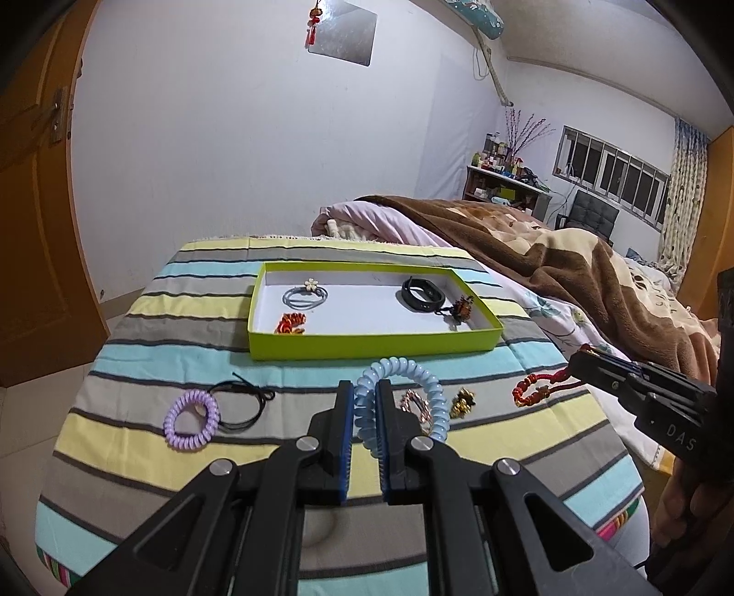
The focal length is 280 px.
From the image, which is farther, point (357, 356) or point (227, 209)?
point (227, 209)

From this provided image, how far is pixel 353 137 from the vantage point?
4.454ft

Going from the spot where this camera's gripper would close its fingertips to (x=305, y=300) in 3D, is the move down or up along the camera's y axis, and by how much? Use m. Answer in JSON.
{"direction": "up", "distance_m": 0.053}

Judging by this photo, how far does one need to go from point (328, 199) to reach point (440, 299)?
1.316m

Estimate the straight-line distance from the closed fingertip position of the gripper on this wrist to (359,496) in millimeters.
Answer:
98

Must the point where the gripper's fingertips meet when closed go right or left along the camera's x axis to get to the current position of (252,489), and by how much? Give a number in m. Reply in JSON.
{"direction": "left", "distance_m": 0.028}

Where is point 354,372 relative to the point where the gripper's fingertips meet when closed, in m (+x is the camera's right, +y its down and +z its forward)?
(-0.007, 0.020, 0.135)

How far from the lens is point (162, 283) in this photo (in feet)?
1.106

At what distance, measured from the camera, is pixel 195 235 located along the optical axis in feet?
3.635

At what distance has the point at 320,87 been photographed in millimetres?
1057

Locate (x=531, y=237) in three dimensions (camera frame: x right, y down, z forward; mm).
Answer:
(749, -346, 1063)

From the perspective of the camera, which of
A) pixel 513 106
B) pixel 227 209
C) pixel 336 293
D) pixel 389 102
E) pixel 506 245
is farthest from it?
pixel 513 106

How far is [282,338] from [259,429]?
8.4 cm

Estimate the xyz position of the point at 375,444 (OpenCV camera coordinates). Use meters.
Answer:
(0.006, 0.054, 0.111)

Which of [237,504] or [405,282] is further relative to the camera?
[405,282]

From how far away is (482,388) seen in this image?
0.268 m

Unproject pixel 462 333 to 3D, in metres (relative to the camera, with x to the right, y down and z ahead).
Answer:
(0.106, 0.020, 0.288)

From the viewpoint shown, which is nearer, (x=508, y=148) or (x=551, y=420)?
(x=551, y=420)

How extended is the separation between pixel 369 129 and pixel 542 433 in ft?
5.473

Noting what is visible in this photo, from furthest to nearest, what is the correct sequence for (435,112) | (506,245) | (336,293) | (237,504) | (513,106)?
(513,106), (435,112), (506,245), (336,293), (237,504)

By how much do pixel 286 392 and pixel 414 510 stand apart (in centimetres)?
14.4

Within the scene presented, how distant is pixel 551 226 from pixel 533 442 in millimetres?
2626

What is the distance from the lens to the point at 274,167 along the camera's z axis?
1.187 m

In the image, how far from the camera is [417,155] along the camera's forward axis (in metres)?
1.727

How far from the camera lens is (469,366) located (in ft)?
0.961

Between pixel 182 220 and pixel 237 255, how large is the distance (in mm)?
903

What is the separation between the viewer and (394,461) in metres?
0.070
